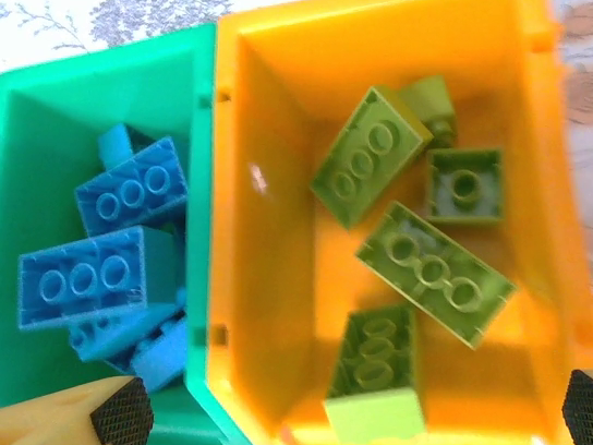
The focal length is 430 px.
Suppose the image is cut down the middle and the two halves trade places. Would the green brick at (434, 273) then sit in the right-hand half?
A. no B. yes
A
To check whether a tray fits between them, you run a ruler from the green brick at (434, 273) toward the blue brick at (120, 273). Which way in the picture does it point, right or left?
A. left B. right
A
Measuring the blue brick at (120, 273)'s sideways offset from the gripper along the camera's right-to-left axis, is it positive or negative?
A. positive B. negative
A
